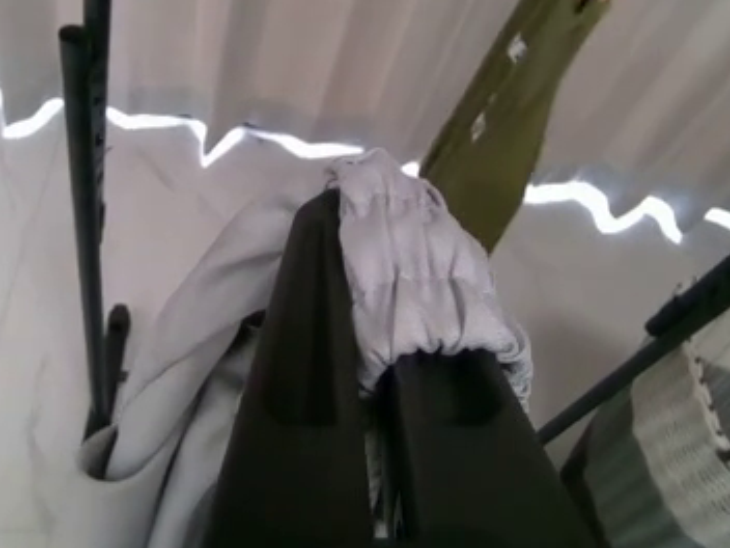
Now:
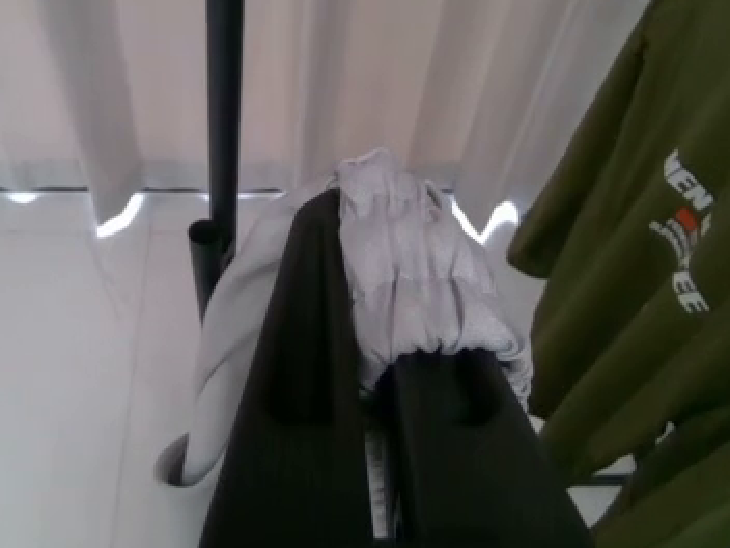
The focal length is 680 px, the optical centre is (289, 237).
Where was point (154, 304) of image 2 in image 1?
[51, 206]
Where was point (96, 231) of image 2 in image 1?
[3, 130]
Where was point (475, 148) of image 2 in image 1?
[386, 103]
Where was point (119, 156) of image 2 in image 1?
[35, 62]
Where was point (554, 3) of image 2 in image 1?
out of view
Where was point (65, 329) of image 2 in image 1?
out of view
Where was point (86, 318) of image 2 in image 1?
out of view
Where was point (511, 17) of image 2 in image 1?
out of view
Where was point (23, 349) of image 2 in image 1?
out of view
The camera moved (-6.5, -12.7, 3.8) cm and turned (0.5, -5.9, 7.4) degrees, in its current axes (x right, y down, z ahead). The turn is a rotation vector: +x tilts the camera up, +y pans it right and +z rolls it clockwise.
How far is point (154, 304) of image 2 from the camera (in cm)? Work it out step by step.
Same point in image 1: (51, 206)
Lens distortion: small
Corrected for the turn = (51, 206) rotated by (-0.5, 5.9, -7.4) degrees = (125, 238)
Disparity in y = 238 - 304 = -66 px
Pixels from centre = 238 - 237 = 1 px
Depth = (focal length * move down - pixels from centre * move ahead) / disparity = (680 * (-12.7) - 1 * 3.8) / (-66) = (-8636 - 3.8) / (-66) = -8639.8 / (-66) = 130.9 cm
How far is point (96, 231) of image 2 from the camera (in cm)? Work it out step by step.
Same point in image 1: (3, 130)
Lens distortion: small
Corrected for the turn = (3, 130) rotated by (-0.5, 5.9, -7.4) degrees = (72, 172)
Disparity in y = 172 - 231 = -59 px
Pixels from centre = 172 - 237 = -65 px
Depth = (focal length * move down - pixels from centre * move ahead) / disparity = (680 * (-12.7) - (-65) * 3.8) / (-59) = (-8636 - (-247)) / (-59) = -8389 / (-59) = 142.2 cm
